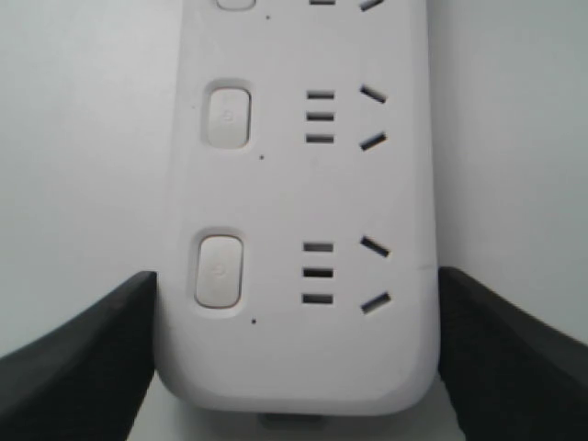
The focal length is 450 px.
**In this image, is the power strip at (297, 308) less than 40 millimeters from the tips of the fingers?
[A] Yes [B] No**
[A]

